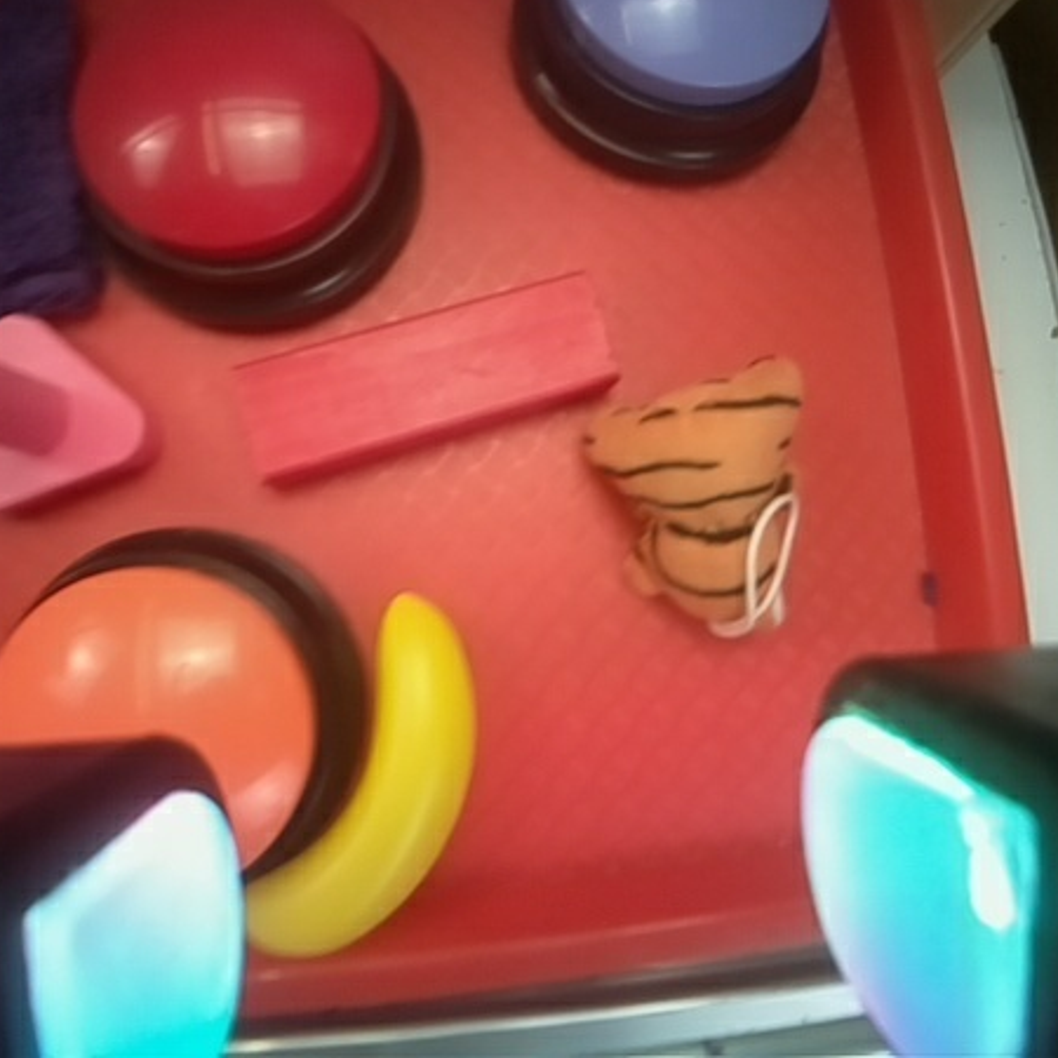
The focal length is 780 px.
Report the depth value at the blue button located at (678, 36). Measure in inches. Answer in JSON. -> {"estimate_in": 7.2}
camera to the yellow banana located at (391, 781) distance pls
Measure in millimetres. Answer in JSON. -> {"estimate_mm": 173}
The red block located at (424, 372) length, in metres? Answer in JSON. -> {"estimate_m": 0.090}
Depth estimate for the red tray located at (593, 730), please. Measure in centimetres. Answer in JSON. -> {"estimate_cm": 19.9}
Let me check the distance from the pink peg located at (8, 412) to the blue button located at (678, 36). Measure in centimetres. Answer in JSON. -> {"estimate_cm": 17.7}
